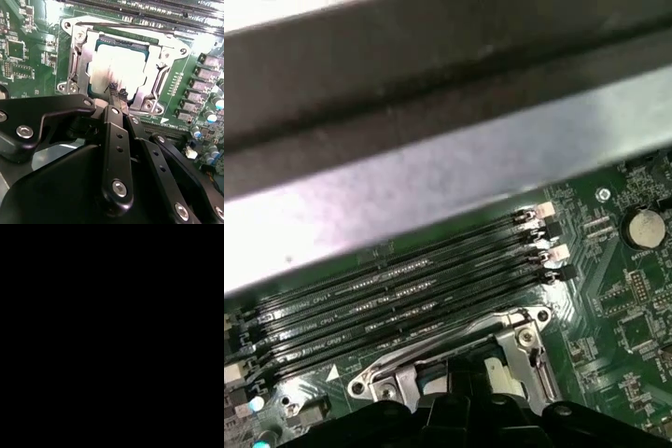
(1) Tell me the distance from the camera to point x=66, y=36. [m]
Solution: roughly 0.150 m
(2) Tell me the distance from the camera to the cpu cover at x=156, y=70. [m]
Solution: roughly 0.153 m
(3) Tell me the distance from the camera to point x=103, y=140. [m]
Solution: roughly 0.089 m
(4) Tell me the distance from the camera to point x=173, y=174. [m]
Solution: roughly 0.104 m
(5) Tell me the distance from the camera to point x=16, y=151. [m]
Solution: roughly 0.065 m
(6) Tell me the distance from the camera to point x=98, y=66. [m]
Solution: roughly 0.153 m
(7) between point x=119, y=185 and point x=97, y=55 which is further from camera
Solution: point x=97, y=55
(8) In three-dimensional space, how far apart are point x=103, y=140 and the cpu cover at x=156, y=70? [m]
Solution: roughly 0.090 m
